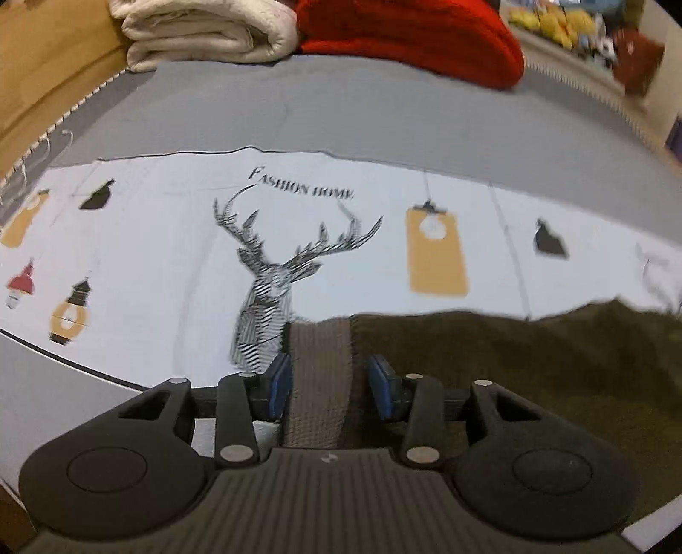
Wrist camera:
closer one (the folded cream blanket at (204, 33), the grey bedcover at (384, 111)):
The grey bedcover.
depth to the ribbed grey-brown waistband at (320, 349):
19.1 centimeters.
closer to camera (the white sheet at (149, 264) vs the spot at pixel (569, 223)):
The white sheet at (149, 264).
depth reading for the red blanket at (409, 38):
57.7 centimeters.
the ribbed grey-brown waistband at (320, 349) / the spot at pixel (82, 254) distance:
31.3 centimeters.
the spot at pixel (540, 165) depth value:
44.1 centimeters.
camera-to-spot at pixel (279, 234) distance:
31.6 centimeters.
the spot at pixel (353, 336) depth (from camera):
19.6 centimeters.
